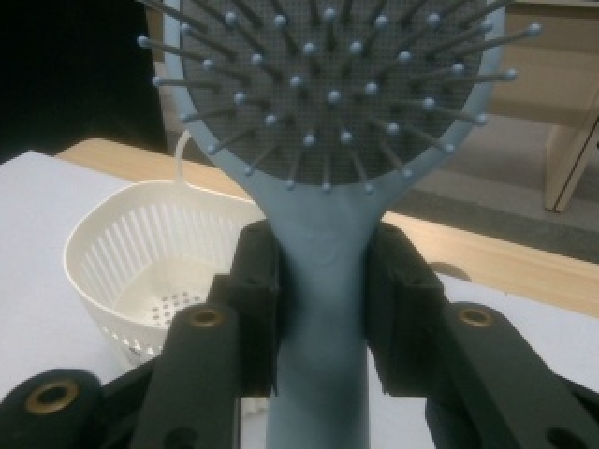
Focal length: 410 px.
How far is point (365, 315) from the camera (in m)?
0.092
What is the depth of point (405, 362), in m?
0.077
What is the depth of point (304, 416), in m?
0.094
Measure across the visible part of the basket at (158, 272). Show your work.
Real size ~ 11.5 cm
Edge pixels: (90, 314), (220, 194)
Size in pixels = sqrt((220 - 90)**2 + (314 - 194)**2) = 177 px
